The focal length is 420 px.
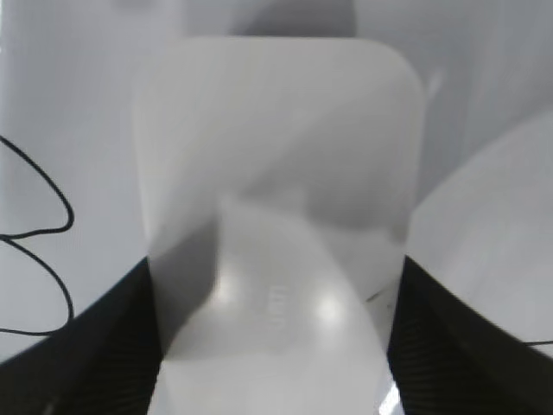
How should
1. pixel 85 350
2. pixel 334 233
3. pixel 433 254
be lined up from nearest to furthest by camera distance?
pixel 85 350
pixel 334 233
pixel 433 254

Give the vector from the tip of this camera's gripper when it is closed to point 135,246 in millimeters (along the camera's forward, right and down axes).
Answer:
(27, -49, -6)

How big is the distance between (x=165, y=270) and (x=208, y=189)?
0.92 inches

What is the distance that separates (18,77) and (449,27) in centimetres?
12.2

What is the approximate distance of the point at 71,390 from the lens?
0.062m

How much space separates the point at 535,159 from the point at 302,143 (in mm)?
82

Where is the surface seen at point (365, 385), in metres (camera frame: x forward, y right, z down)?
(0.119, 0.024, 0.054)

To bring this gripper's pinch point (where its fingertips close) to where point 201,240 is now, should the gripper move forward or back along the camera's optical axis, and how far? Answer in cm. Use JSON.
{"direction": "back", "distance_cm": 2.5}

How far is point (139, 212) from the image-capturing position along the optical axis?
0.142 m

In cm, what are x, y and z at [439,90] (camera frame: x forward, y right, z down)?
(12.0, 4.5, -2.9)

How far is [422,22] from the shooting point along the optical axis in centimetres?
11.3

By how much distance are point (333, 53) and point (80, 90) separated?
0.264ft

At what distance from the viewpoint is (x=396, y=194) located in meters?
0.094

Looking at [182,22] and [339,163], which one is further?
[182,22]

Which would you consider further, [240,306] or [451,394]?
[240,306]

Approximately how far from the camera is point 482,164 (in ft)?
0.425

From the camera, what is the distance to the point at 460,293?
151 mm

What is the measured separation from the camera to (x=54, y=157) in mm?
135

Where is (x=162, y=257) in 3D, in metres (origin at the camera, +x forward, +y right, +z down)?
(0.098, -0.027, 0.015)

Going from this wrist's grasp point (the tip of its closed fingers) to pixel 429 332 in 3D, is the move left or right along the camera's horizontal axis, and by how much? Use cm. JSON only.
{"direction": "right", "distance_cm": 3.2}

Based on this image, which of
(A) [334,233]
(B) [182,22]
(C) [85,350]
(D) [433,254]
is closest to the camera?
(C) [85,350]

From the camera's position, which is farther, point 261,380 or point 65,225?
point 65,225

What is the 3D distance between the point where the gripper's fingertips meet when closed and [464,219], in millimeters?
66

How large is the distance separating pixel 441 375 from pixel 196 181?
0.062 m

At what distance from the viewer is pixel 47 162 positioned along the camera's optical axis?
0.136 m

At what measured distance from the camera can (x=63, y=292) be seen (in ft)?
0.518
